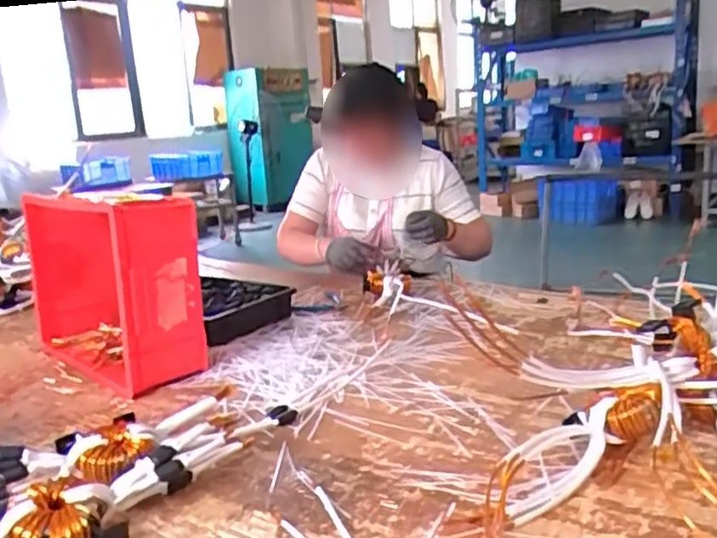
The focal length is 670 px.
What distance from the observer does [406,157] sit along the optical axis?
1.699 metres

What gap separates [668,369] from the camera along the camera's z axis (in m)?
0.776

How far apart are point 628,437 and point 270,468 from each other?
0.419m

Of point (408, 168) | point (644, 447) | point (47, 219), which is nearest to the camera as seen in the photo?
point (644, 447)

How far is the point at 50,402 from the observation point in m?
1.025

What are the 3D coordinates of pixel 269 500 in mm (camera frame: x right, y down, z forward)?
(-98, 253, 727)

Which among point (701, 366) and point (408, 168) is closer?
point (701, 366)

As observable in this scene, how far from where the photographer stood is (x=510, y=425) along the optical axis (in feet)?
2.819

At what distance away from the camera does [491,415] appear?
88.8 centimetres

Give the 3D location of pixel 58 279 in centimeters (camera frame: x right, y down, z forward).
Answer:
(-56.4, 2.0, 125.2)

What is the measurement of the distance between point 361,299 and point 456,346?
14.21 inches

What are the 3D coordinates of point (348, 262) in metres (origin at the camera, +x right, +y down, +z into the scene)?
(-0.024, -0.015, 1.564)

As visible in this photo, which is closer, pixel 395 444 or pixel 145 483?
pixel 145 483

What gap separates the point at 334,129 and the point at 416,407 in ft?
3.890

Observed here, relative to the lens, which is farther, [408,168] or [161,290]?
[408,168]

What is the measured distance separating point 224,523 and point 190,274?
1.528 feet

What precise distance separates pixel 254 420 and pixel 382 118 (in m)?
0.955

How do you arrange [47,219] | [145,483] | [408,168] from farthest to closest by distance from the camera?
[408,168]
[47,219]
[145,483]

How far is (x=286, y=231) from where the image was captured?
5.570 feet

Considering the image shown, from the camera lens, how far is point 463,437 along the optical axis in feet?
2.727

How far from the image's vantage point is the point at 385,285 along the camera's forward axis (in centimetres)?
140.7

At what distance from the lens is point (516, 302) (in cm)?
133.7

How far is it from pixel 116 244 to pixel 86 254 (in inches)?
15.18
